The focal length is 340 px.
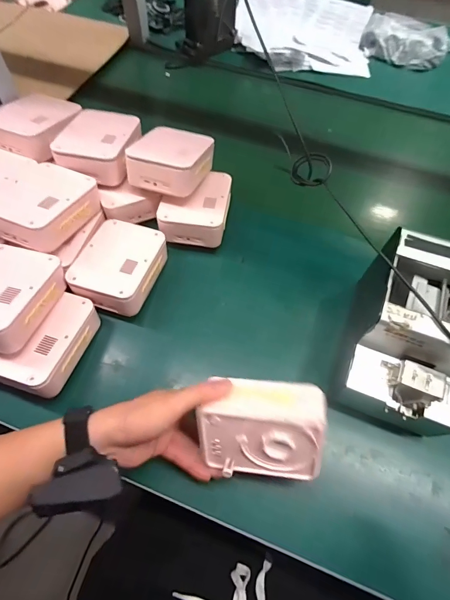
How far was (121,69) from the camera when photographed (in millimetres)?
770

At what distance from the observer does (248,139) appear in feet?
2.93

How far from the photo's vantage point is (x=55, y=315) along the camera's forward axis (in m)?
0.44

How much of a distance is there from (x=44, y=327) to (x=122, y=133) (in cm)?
30.6

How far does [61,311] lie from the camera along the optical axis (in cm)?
44.8

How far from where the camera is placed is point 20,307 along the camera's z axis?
387mm

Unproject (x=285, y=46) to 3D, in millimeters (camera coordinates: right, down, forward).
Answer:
(142, -594, 805)

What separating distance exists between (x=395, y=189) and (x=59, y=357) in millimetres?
1291

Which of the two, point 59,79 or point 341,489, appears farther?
point 59,79

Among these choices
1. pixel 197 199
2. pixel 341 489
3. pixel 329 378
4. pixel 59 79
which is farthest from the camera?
pixel 59 79

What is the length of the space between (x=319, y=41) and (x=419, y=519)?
3.178ft

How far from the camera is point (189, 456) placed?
383 millimetres

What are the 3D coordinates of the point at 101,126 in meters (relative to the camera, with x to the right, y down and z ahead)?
(-0.188, -0.265, 0.524)

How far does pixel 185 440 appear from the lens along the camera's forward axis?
1.273 feet

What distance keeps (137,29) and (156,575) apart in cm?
104.5

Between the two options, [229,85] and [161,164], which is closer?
[161,164]

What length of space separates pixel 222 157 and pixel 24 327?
702mm

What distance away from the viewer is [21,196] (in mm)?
448

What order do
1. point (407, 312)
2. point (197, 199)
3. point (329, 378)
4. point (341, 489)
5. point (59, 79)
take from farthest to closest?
point (59, 79)
point (197, 199)
point (329, 378)
point (341, 489)
point (407, 312)

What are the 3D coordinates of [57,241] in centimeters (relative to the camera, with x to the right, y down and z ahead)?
(-22.1, -7.8, 45.2)

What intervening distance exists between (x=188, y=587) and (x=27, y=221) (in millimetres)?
492

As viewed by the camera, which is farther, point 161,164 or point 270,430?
point 161,164

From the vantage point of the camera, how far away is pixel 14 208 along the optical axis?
42.8 cm
